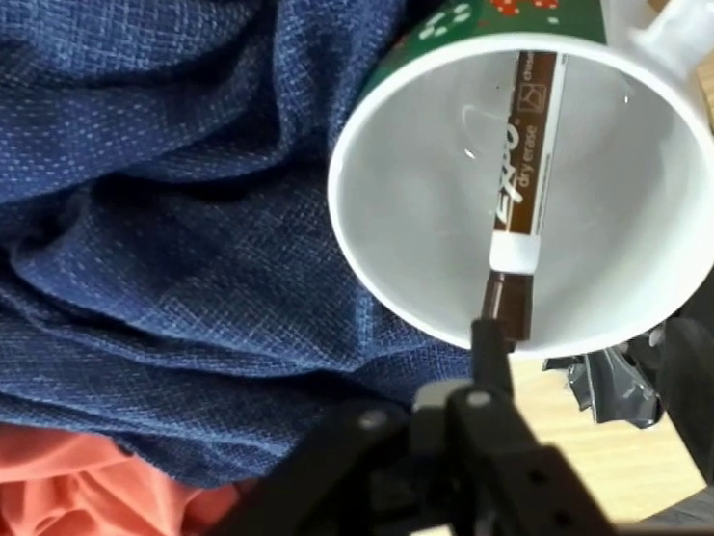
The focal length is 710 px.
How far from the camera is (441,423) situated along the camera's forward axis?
0.411 ft

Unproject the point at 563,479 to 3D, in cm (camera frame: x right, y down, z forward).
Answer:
(2.8, 2.9, 9.3)

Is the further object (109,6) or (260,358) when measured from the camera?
(260,358)

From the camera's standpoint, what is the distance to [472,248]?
0.266m

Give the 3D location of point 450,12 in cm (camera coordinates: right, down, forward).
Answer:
(2.6, -7.0, 19.3)

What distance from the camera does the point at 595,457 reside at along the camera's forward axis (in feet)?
1.384

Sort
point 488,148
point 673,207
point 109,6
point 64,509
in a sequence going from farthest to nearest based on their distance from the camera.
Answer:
point 64,509 > point 488,148 > point 109,6 > point 673,207

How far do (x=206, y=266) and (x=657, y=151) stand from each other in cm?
18.2

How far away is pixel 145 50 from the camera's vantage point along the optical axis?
0.261m

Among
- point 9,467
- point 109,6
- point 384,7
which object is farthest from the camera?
point 9,467

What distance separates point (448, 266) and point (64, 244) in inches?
5.84

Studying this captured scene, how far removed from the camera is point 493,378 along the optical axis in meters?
0.133

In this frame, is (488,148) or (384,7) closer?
(384,7)

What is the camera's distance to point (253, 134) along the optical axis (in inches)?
11.23

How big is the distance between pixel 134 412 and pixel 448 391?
0.241 metres

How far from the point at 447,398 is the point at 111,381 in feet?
0.837

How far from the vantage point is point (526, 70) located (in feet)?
0.742

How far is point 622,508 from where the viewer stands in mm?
454

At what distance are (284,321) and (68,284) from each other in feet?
0.272

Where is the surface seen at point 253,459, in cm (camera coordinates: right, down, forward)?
(-6.0, 11.4, 42.9)

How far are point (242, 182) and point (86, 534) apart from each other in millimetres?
355

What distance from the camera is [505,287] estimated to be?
230 mm
